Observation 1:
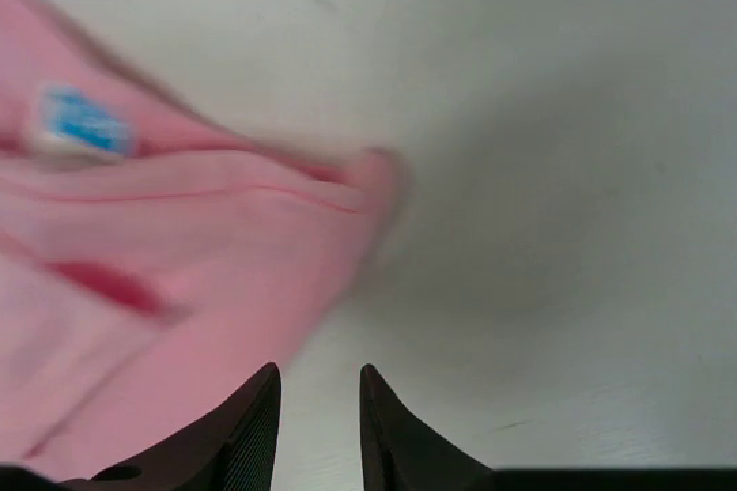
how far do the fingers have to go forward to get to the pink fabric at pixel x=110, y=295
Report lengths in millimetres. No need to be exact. The approach depth from the fingertips to the pink fabric at pixel x=110, y=295 is about 36 mm.
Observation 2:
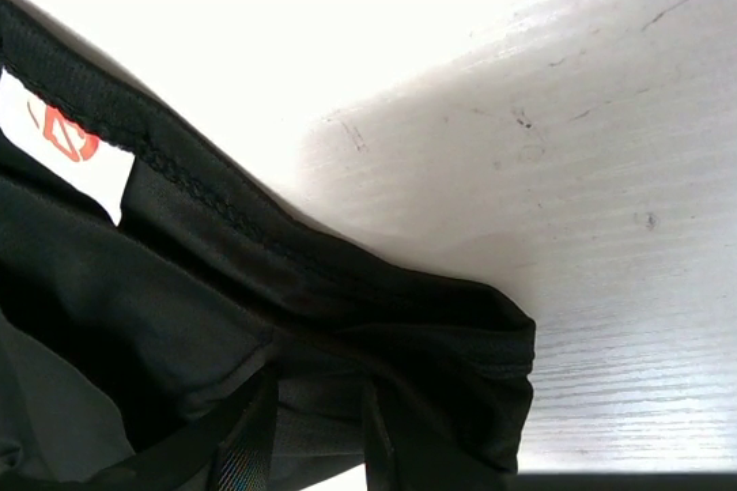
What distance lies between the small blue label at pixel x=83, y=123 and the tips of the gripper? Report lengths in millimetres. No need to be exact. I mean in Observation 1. The small blue label at pixel x=83, y=123 lies roughly 92 mm from the fingertips.
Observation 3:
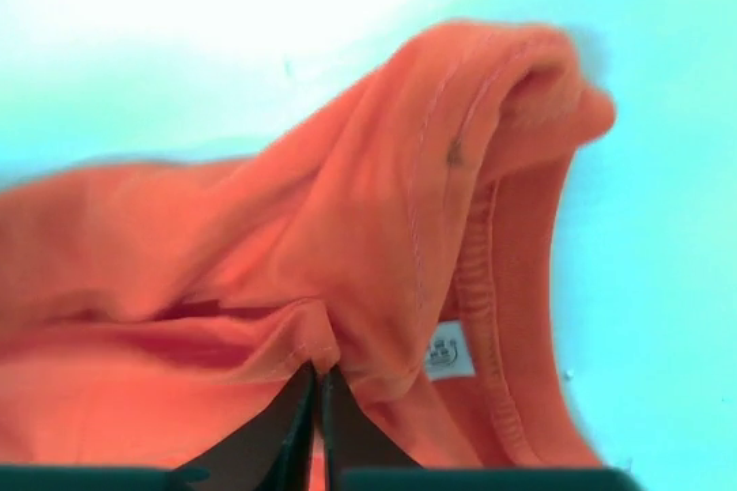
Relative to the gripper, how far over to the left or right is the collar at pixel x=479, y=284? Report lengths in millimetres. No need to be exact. With respect to the gripper tips, the lateral displacement of the collar at pixel x=479, y=284 is 47 mm right.
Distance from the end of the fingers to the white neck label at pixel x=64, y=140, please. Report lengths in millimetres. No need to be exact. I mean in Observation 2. The gap from the gripper tips to the white neck label at pixel x=64, y=140 is around 84 mm.
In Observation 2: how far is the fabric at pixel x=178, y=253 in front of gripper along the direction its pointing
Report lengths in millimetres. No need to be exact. The remaining forward travel before the fingers are even with the fabric at pixel x=178, y=253 is 11 mm.
